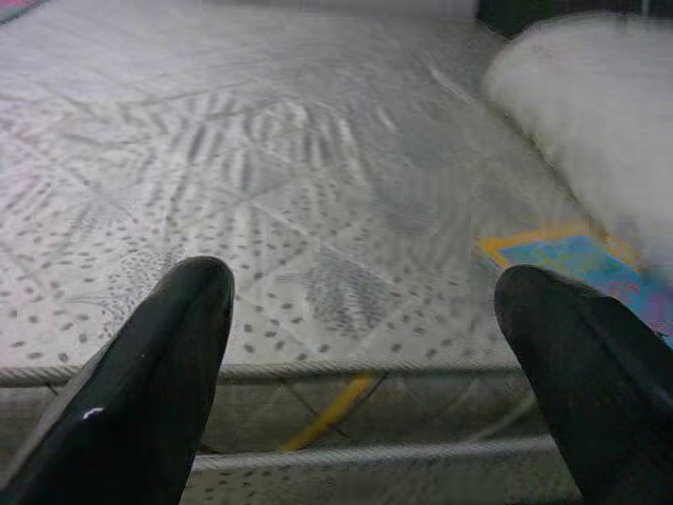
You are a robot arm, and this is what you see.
The camera is separated from the spot at pixel x=462, y=312 by 0.37 metres.
The distance from the camera to the spot at pixel x=338, y=446 is 0.33 metres.
Looking through the camera, the book located at x=590, y=263 is about 0.45 metres away.
Checking the spot at pixel x=78, y=329 against the spot at pixel x=218, y=225, the one with less depth is the spot at pixel x=78, y=329.
By my estimate, the spot at pixel x=518, y=235 is 0.48 metres from the camera.
